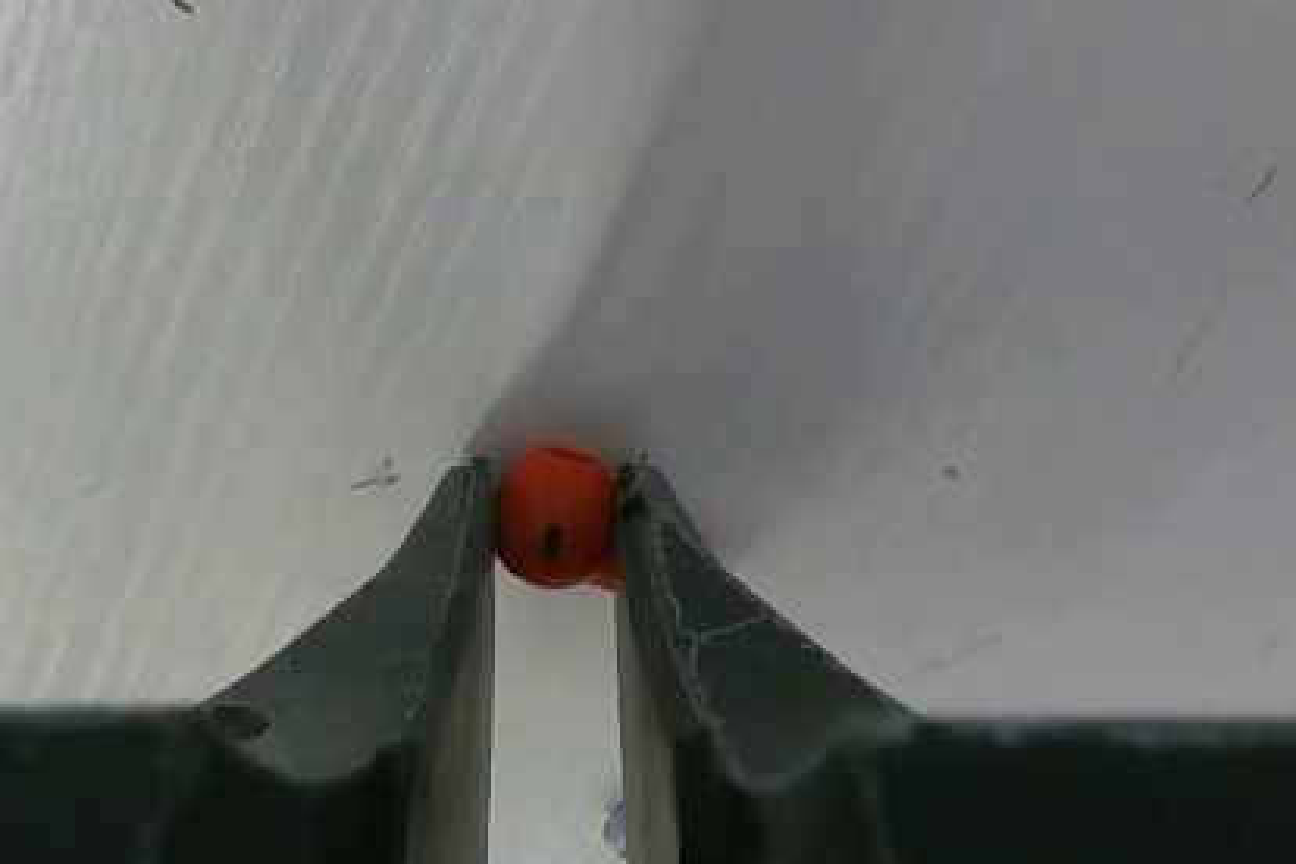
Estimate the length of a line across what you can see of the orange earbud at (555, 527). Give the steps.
Physical size ~ 1.7 cm
Opposite edges: (555, 446), (555, 586)
Apparent size = 586 - 446 = 140 px
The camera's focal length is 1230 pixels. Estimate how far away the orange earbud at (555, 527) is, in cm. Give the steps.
Depth = focal length * physical size / apparent size = 1230 * 1.7 / 140 = 14.9 cm
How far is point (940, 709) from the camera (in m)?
0.17
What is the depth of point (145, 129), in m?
0.13
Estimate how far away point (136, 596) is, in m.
0.16
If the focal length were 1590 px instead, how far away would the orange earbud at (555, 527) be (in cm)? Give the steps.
Depth = focal length * physical size / apparent size = 1590 * 1.7 / 140 = 19.3 cm
